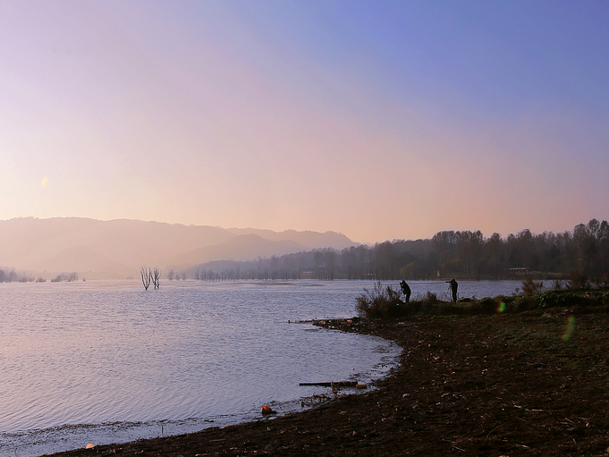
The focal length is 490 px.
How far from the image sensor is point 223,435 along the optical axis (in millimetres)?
10217

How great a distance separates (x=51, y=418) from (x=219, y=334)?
2063cm

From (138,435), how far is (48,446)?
189 centimetres

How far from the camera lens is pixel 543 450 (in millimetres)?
7582

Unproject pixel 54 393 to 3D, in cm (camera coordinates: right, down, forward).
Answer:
(-838, 557, 1584)

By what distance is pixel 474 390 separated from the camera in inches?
509

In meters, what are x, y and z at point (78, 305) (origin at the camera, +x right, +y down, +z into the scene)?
(-35.53, 12.15, 74.33)

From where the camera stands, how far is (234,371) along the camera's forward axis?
19.5 m

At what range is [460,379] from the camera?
48.0ft

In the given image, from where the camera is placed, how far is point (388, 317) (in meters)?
38.4

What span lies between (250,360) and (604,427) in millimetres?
15703

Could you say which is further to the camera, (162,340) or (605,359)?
(162,340)

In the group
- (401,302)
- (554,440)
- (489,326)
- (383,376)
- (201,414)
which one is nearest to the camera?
(554,440)

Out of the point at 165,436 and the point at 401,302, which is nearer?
the point at 165,436

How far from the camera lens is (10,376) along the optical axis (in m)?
19.0

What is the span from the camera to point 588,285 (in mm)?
34393

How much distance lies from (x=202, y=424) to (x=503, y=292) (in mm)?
78269

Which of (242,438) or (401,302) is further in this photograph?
(401,302)

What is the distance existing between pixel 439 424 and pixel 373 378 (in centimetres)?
720

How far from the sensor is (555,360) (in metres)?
15.3

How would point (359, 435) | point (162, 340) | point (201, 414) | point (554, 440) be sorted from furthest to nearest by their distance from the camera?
1. point (162, 340)
2. point (201, 414)
3. point (359, 435)
4. point (554, 440)

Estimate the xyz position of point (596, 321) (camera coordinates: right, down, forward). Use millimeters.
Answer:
(12009, 3857, 21106)

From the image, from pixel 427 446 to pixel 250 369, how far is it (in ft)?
40.9
